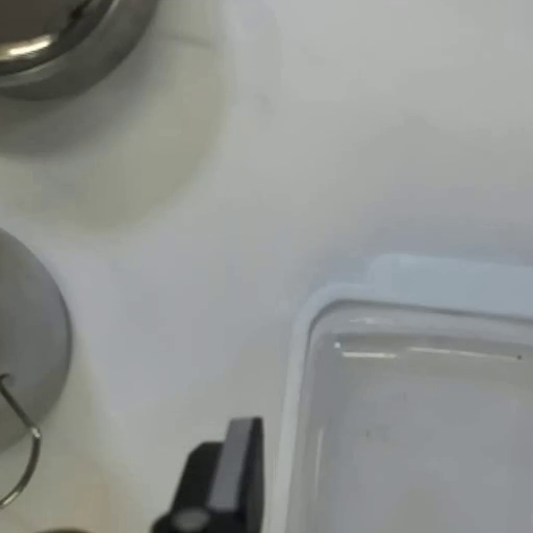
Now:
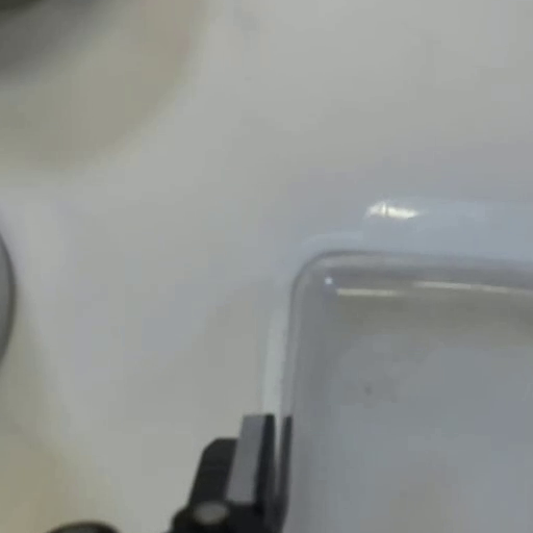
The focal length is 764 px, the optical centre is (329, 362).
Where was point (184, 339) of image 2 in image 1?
[216, 373]
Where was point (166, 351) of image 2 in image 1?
[200, 383]
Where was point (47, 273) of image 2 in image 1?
[99, 318]
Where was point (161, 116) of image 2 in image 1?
[193, 183]
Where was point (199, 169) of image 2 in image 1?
[226, 228]
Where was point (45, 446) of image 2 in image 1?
[99, 465]
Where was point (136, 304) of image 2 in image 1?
[175, 344]
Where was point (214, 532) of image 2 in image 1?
on the gripper
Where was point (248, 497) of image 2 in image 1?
on the gripper
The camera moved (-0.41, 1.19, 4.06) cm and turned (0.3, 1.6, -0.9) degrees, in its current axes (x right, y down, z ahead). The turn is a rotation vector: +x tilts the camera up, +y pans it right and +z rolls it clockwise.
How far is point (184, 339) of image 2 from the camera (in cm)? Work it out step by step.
Match in image 1: (216, 373)
Lens distortion: small
Without the rotation = (216, 373) rotated by (-0.3, -1.6, 0.9) degrees = (194, 375)
Shift in y = 375 − 339 = 36 px
Pixels from centre = 375 − 362 = 13 px
Depth = (focal length × move down − pixels from centre × move ahead) / shift = (764 × 1.19 − 13 × 4.06) / 36 = (909.16 − 52.78) / 36 = 856.38 / 36 = 23.8 cm
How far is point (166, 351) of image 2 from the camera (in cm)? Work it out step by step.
Match in image 1: (200, 383)
Lens distortion: small
Without the rotation = (200, 383) rotated by (-0.3, -1.6, 0.9) degrees = (178, 385)
Shift in y = 385 − 351 = 34 px
Pixels from centre = 385 − 362 = 23 px
Depth = (focal length × move down − pixels from centre × move ahead) / shift = (764 × 1.19 − 23 × 4.06) / 34 = (909.16 − 93.38) / 34 = 815.78 / 34 = 24.0 cm
